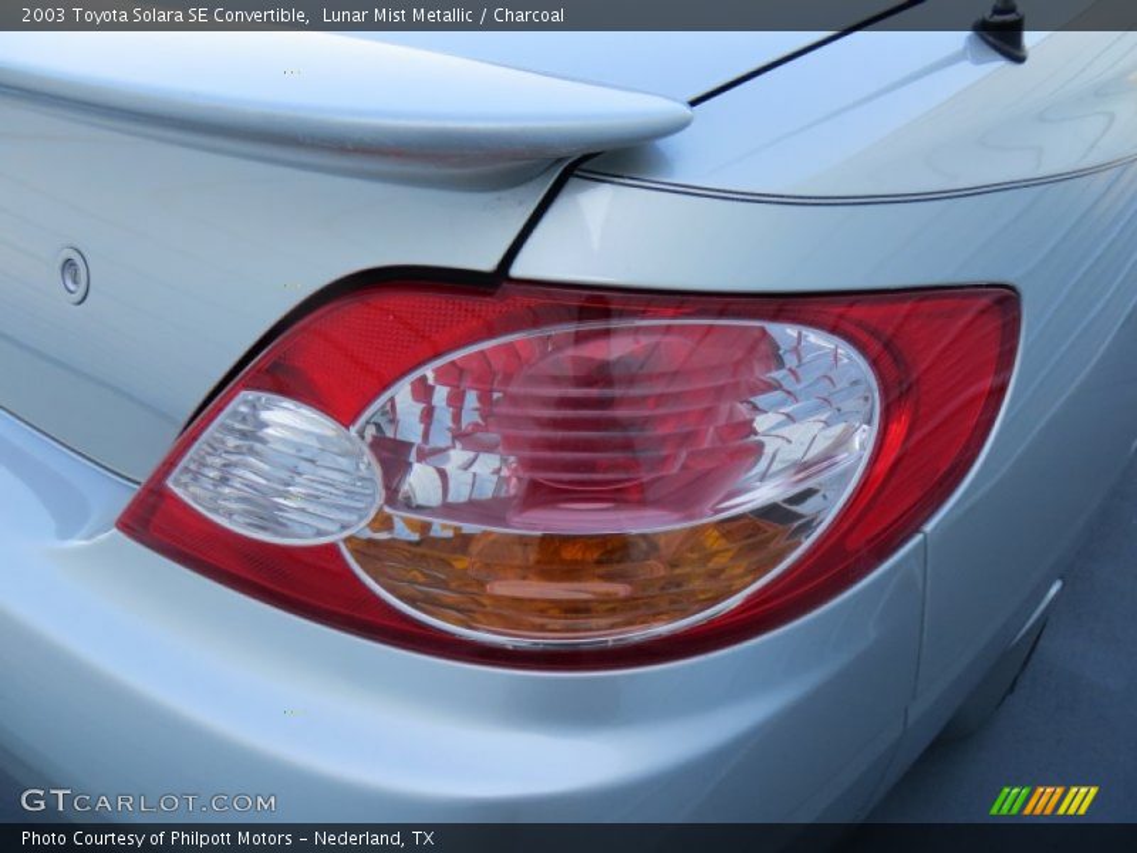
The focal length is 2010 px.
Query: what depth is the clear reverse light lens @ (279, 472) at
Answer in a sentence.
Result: The clear reverse light lens @ (279, 472) appears at a camera distance of 0.965 m.
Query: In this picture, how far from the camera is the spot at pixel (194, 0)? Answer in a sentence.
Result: As far as I can tell, the spot at pixel (194, 0) is 1.032 m from the camera.
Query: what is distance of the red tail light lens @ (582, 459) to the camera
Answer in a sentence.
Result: The depth of the red tail light lens @ (582, 459) is 0.939 m.
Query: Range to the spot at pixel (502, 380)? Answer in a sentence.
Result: In camera coordinates, the spot at pixel (502, 380) has a depth of 0.933 m.
